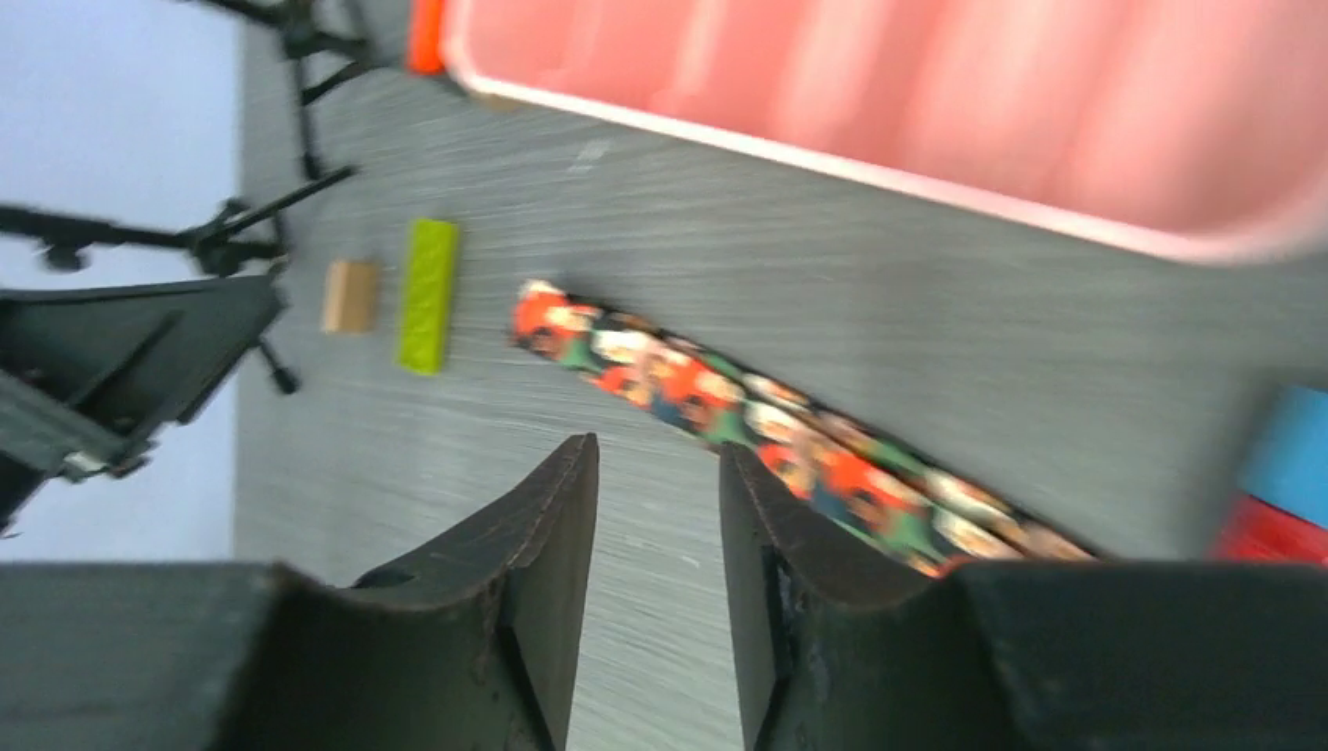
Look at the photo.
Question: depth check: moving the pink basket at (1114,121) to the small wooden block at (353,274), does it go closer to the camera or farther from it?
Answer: farther

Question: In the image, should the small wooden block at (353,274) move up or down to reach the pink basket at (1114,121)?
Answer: up

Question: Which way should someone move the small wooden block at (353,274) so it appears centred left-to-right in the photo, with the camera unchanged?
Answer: right

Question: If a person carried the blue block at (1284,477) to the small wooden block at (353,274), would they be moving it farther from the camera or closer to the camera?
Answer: farther

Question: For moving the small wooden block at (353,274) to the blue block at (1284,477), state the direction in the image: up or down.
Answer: down

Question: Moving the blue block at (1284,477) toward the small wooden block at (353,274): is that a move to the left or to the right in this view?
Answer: left

